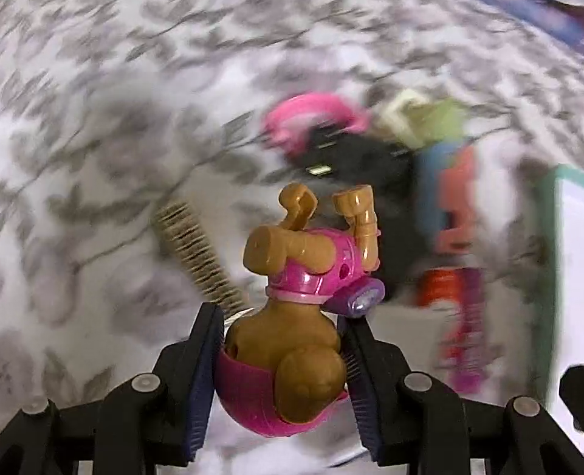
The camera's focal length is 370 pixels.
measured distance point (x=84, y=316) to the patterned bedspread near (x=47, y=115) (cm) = 17.7
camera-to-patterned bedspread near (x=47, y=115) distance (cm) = 25.1
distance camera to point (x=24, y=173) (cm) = 23.2
